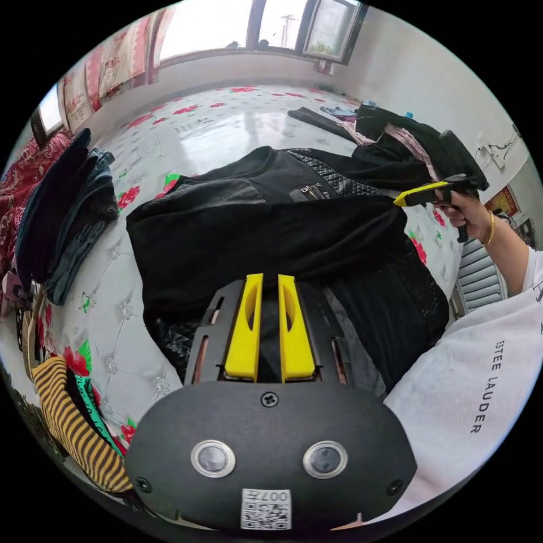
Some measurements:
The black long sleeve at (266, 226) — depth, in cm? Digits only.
24.7

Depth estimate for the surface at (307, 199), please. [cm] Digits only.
28.5

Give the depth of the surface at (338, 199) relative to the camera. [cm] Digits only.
25.6

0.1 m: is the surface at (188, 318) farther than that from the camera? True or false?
True.

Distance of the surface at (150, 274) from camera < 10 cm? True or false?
False.

